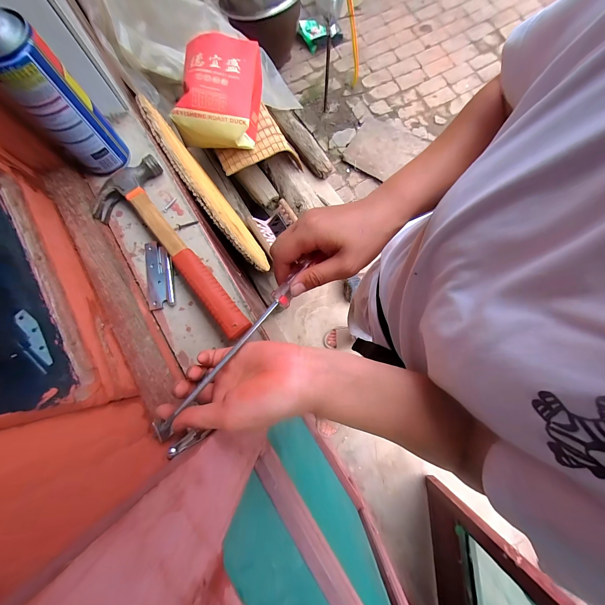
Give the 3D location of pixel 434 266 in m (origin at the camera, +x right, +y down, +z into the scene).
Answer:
(0.116, -0.032, 0.237)

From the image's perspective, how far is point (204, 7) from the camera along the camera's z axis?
1.215 meters

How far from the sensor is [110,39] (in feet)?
3.604

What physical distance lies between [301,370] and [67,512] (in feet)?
0.506

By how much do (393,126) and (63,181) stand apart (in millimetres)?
2255

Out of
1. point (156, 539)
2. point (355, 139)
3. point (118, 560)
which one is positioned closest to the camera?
point (118, 560)

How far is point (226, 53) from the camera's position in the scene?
0.930 meters

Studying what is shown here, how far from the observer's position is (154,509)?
0.420ft

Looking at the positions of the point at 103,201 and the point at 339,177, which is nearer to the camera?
the point at 103,201

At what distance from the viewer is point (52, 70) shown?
0.931 feet

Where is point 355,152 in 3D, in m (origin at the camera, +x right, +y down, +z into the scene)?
(0.396, -1.129, 2.022)

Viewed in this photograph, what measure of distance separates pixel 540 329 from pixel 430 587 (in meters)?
1.761

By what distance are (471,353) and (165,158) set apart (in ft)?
2.182

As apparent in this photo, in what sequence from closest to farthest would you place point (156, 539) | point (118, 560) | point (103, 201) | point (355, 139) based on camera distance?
point (118, 560), point (156, 539), point (103, 201), point (355, 139)

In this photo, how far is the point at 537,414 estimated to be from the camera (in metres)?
0.156

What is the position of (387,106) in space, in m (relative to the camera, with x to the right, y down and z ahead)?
(0.704, -1.618, 2.219)

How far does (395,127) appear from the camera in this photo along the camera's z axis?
2.034 metres

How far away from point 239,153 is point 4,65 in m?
0.853

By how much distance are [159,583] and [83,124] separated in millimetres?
454

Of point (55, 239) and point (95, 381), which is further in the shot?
point (55, 239)

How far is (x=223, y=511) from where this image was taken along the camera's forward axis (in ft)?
0.583

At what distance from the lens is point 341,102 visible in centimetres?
224.3

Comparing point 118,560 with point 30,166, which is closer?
point 118,560
